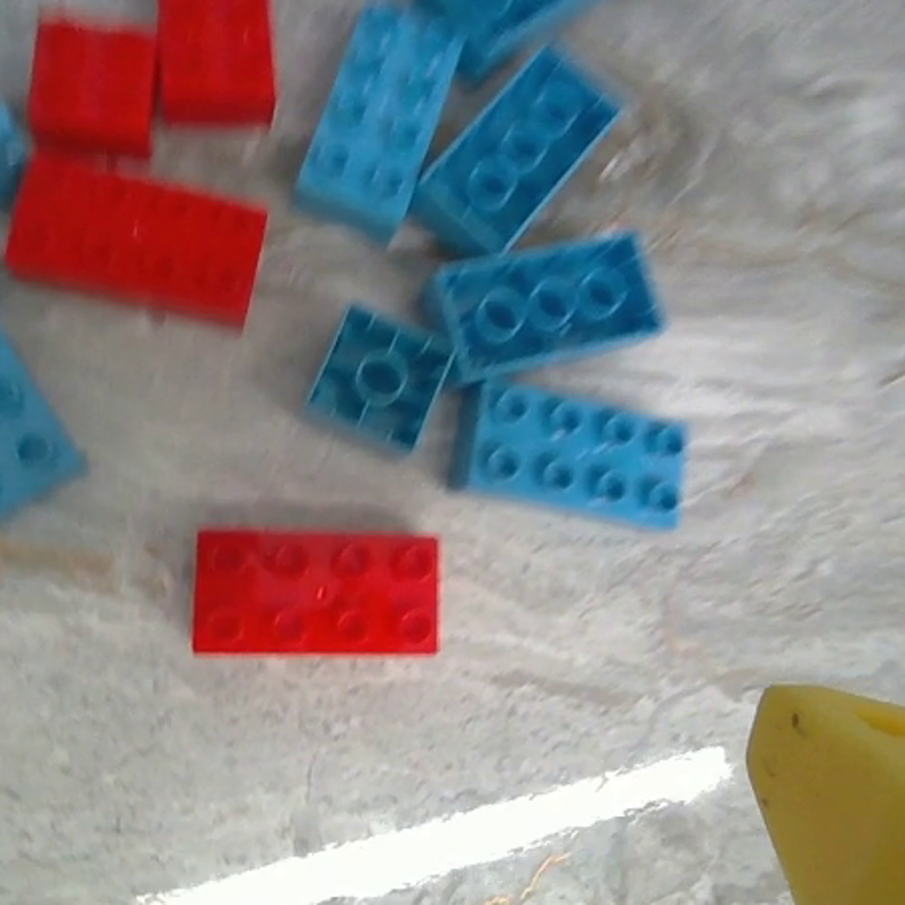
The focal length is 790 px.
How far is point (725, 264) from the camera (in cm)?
26.1
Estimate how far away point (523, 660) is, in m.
0.229
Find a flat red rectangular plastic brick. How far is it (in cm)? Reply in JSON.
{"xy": [316, 592], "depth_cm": 20.2}
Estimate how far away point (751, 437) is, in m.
0.253
